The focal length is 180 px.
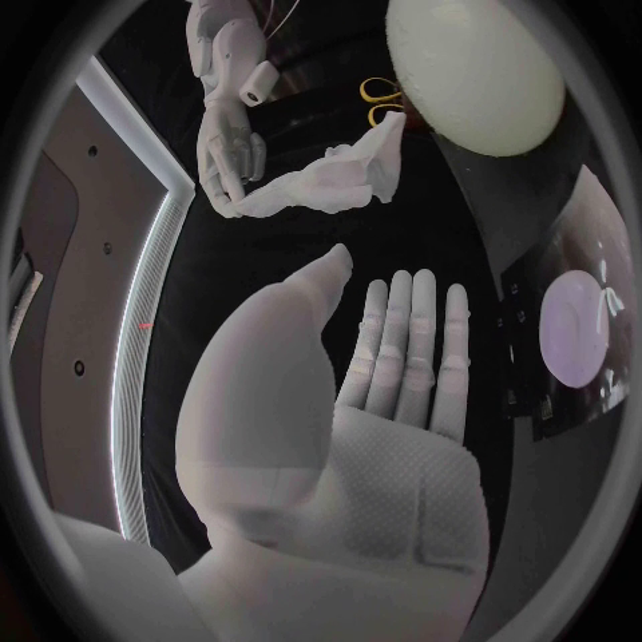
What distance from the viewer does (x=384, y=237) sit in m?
0.602

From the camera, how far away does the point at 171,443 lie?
67.8 centimetres

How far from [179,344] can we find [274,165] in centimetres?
93.4

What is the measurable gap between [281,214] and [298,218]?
101 millimetres

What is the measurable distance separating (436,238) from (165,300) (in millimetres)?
1467

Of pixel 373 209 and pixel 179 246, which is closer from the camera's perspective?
pixel 373 209

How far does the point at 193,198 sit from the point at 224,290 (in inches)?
38.19

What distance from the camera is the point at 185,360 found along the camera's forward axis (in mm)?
746

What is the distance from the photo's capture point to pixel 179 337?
790 mm

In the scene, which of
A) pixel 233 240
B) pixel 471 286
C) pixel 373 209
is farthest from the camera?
pixel 233 240

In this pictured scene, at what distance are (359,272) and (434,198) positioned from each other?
402mm

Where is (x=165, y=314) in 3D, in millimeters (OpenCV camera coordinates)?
(-971, -40, 879)

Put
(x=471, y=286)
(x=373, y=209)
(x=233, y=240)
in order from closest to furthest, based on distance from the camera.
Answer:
1. (x=471, y=286)
2. (x=373, y=209)
3. (x=233, y=240)

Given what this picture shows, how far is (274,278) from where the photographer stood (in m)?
0.694

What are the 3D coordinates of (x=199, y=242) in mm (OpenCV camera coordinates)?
(-744, -390, 921)

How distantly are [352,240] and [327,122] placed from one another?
66.3cm

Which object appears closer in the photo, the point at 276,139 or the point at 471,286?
the point at 471,286

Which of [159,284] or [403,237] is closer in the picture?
[403,237]

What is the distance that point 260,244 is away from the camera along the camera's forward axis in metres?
0.758

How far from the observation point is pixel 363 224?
0.638 metres

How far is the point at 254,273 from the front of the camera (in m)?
0.728

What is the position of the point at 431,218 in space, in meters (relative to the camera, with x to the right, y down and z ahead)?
(0.399, -0.308, 0.562)

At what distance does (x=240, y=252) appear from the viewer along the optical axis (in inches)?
30.94
